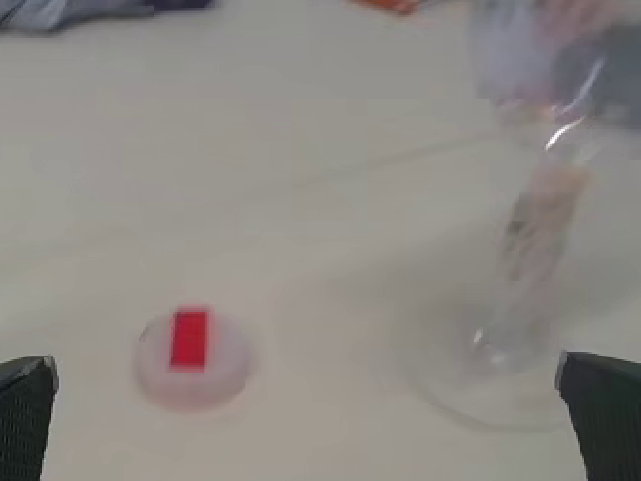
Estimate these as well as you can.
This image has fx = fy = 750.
pixel (63, 6) camera range: 52.2 centimetres
pixel (575, 362)-to-pixel (229, 4) depth gap: 51.1 centimetres
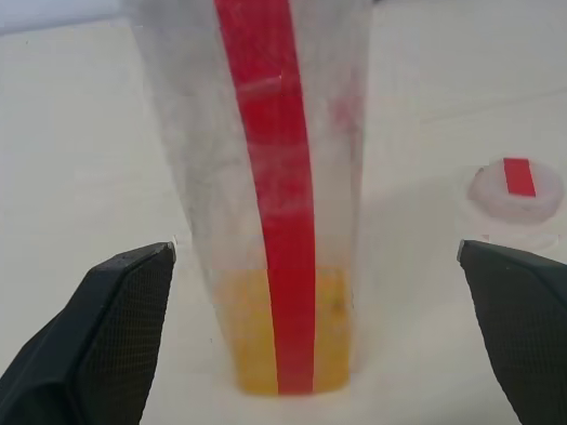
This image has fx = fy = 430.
pixel (556, 340) camera range: 6.8 centimetres
